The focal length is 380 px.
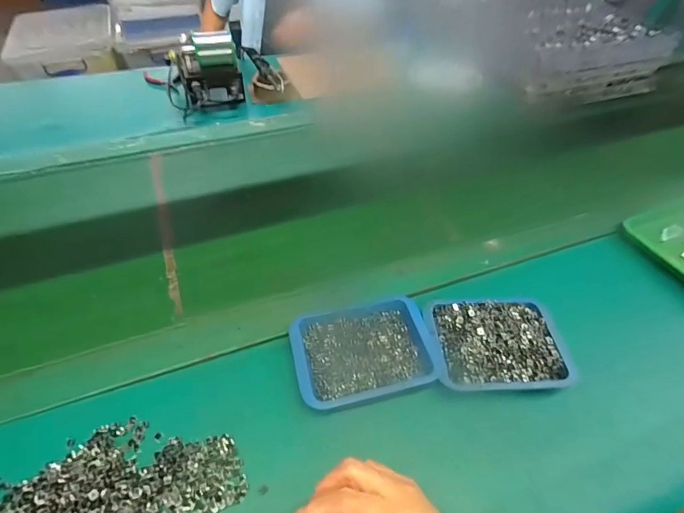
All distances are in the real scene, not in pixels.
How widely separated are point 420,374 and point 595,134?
872 mm

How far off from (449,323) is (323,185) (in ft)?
2.078

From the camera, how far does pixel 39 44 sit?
1778 millimetres

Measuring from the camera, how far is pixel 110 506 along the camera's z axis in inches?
13.29

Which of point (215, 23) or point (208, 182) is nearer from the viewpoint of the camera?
point (208, 182)

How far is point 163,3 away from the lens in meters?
1.811

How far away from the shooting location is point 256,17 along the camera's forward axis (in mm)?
1164

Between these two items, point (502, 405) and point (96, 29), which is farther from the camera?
point (96, 29)

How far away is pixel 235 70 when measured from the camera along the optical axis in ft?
2.550

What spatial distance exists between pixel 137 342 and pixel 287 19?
3.643ft

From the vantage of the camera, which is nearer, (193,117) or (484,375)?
(484,375)

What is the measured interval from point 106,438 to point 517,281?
2.122 ft

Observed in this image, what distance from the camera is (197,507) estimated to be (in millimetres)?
346

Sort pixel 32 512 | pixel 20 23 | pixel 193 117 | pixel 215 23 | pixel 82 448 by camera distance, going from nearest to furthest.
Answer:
pixel 32 512 < pixel 82 448 < pixel 193 117 < pixel 215 23 < pixel 20 23

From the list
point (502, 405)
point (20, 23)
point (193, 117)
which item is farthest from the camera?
point (20, 23)

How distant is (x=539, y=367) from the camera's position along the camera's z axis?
424mm

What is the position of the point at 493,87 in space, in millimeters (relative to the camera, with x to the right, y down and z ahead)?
(354, -395, 899)

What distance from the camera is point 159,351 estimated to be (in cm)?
48.8

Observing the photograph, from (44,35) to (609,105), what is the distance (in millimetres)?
2304

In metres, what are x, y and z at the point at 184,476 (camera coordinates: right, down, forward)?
(-0.148, 0.207, 0.362)

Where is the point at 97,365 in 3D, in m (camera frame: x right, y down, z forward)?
(-0.291, 0.130, 0.457)

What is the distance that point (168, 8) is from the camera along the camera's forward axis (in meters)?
1.834

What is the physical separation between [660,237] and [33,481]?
0.851m
